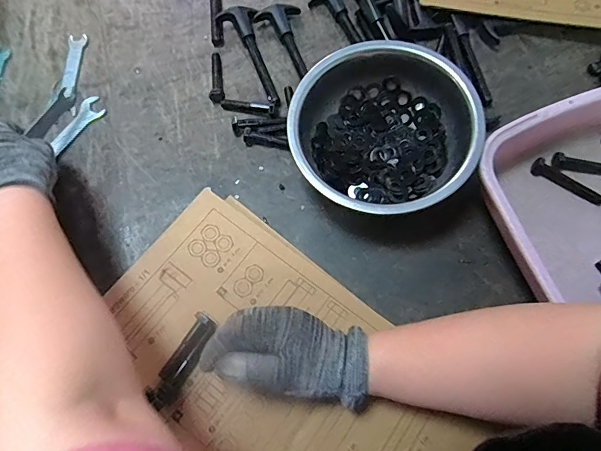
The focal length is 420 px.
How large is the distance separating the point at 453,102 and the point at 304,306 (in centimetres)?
24.1

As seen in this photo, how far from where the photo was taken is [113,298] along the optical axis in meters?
0.379

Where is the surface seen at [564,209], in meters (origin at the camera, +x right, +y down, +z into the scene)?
(0.270, -0.016, 0.423)

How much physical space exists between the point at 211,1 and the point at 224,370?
426 millimetres

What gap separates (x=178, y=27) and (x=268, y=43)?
107 mm

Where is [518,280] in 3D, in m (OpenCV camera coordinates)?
(0.208, 0.053, 0.395)

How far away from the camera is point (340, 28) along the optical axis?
0.500 m

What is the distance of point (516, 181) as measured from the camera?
42.9 centimetres

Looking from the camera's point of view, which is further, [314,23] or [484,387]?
[314,23]

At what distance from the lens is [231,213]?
408 mm

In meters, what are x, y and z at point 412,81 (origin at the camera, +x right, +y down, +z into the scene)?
(0.114, -0.147, 0.428)

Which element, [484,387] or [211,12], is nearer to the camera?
[484,387]

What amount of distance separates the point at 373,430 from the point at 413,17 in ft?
1.473

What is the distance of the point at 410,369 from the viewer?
0.995 feet

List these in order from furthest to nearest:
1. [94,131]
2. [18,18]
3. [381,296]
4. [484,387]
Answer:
[18,18] → [94,131] → [381,296] → [484,387]

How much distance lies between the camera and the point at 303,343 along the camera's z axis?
306 mm

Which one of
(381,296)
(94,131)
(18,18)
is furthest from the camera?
(18,18)

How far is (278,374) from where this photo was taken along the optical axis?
0.983 ft

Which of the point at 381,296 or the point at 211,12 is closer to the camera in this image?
the point at 381,296

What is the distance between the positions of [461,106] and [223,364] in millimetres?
310

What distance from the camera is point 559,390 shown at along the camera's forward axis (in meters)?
0.251

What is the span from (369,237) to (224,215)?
0.145 m

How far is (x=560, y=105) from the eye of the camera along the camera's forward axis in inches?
15.46
